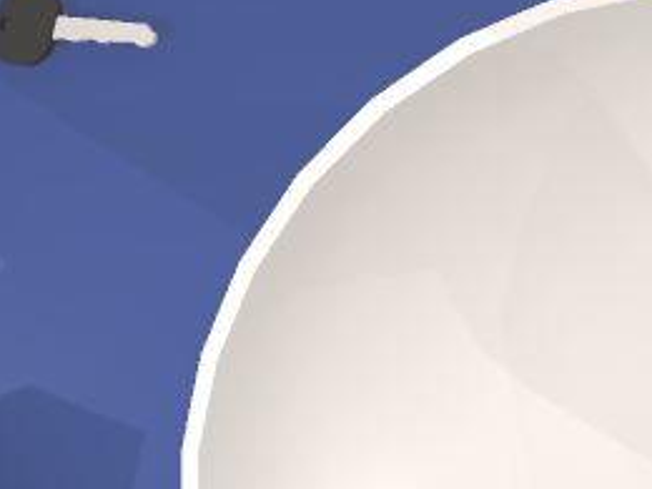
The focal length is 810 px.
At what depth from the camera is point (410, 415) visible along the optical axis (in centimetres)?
17.4

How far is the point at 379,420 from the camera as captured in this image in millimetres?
171

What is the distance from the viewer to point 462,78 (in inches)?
5.19

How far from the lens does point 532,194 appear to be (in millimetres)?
162

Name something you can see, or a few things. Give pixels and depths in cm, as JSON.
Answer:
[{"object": "key", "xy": [48, 26], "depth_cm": 20.4}]

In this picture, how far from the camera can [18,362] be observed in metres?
0.209

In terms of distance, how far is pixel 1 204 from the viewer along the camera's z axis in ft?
0.690
